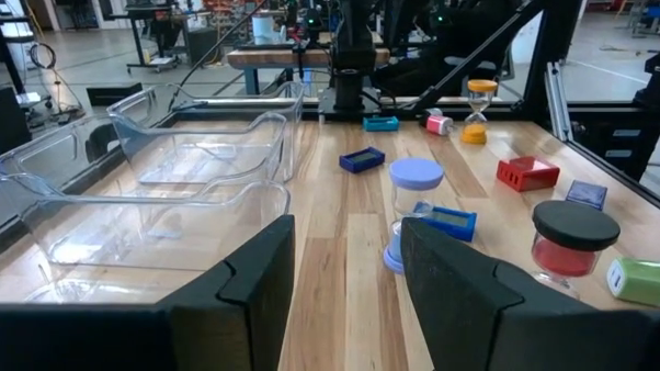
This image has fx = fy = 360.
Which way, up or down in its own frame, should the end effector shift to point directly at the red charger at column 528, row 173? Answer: down
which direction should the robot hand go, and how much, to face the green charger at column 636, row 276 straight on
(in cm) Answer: right: 23.7 cm, down: 11.0 cm
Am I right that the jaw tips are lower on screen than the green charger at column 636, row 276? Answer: no
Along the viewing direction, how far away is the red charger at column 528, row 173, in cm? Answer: about 43.4 cm
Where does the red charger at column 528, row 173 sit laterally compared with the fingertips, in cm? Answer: right: 25.0 cm
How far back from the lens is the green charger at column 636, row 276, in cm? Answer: about 27.2 cm
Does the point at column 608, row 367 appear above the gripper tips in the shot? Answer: no
